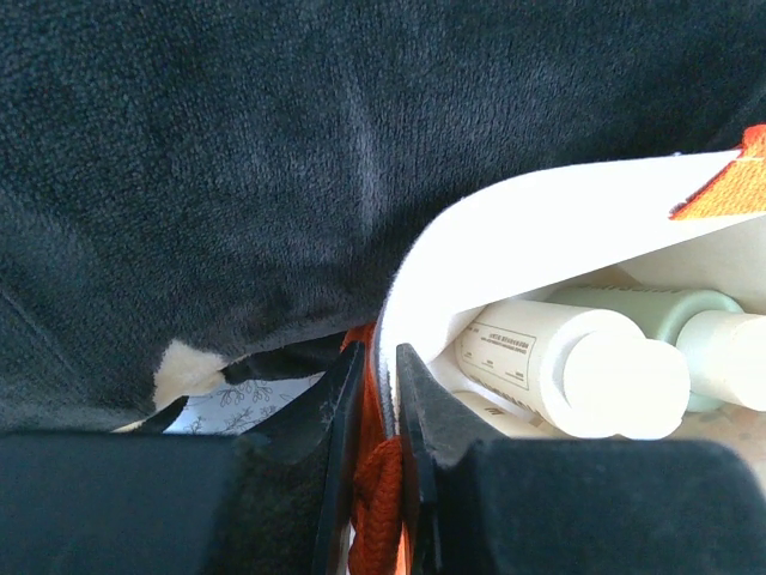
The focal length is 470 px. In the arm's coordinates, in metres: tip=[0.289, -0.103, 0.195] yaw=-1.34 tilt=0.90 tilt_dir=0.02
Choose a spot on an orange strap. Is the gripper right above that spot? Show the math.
Orange strap: pixel (735, 192)
Where the gripper would land: (346, 337)
Gap right in the image: about 0.101 m
Gap up in the image: about 0.049 m
Image right, in the arm's axes = (cos(yaw), sin(yaw)) = (cos(-1.34), sin(-1.34)) = (0.229, -0.973)
Image up, in the arm's axes = (-sin(yaw), cos(yaw)) = (0.973, 0.229)
Move = gap right * image right + gap up * image up = 0.101 * (0.229, -0.973) + 0.049 * (0.973, 0.229) = (0.071, -0.087) m
Target = tip + move = (0.289, -0.103) + (0.071, -0.087) = (0.360, -0.190) m
Length of the move = sqrt(0.071^2 + (-0.087)^2) = 0.112 m
Lined up (within 0.02 m)? 0.112 >= 0.02, so no
